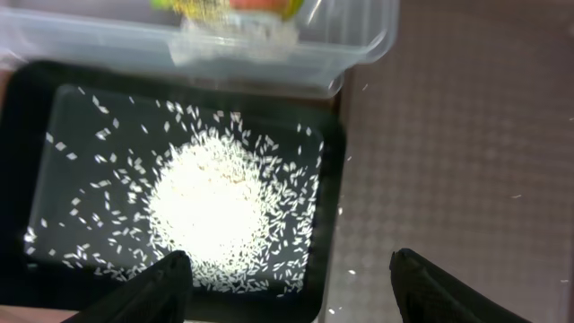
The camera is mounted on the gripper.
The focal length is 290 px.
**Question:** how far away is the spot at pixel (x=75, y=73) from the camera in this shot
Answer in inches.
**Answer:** 9.2 inches.

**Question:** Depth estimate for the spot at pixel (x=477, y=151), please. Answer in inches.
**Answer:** 12.2 inches.

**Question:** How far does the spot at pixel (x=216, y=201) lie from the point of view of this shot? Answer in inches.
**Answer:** 10.7 inches.

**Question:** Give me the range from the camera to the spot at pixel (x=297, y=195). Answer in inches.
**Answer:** 11.2 inches.

